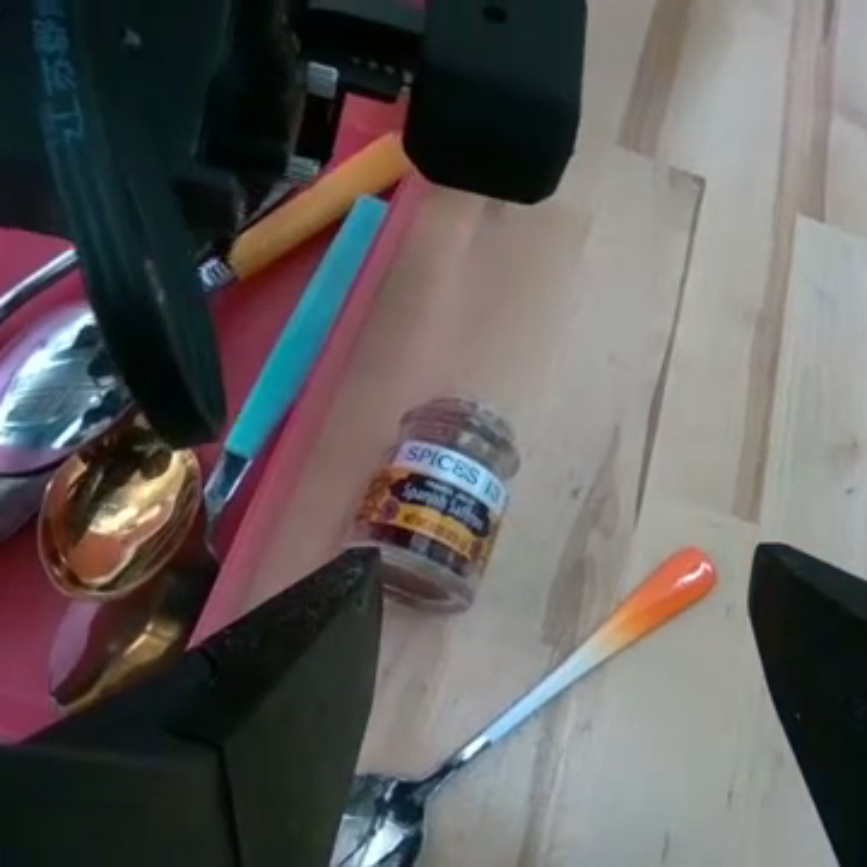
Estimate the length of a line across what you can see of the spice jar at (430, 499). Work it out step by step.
Real span ~ 3.9 cm
Opposite edges: (372, 477), (500, 526)
Apparent span = sqrt((500 - 372)**2 + (526 - 477)**2) = 137 px
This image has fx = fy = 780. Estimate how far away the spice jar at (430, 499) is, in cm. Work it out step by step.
Distance = focal length * real span / apparent span = 780 * 3.9 / 137 = 22.2 cm
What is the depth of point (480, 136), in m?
0.17
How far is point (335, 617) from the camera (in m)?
0.08
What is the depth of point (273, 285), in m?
0.28
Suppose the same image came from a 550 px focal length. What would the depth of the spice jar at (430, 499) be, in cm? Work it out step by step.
Distance = focal length * real span / apparent span = 550 * 3.9 / 137 = 15.7 cm
